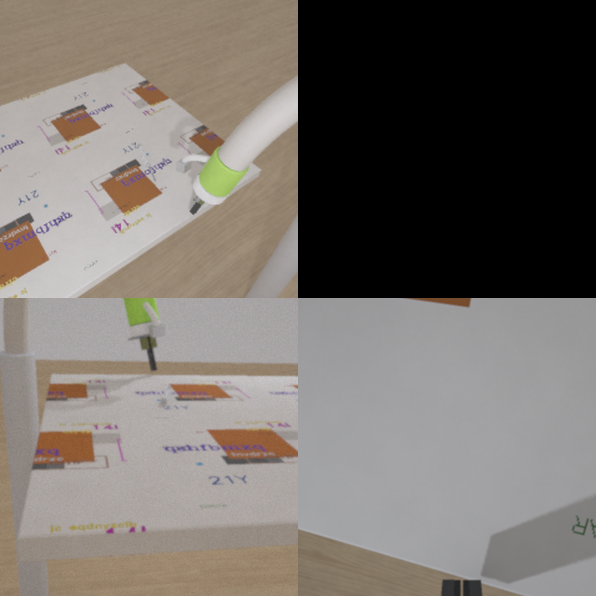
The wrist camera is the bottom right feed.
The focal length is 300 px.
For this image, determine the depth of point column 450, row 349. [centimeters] approximately 9.9 centimeters
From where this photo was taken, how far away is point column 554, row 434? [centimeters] approximately 9.2 centimeters
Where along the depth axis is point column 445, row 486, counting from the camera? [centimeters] approximately 10.2 centimeters
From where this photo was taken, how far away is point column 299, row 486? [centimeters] approximately 11.6 centimeters
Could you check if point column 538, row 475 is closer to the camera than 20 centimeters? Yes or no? yes
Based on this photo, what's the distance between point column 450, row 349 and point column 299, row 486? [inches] approximately 3.0 inches
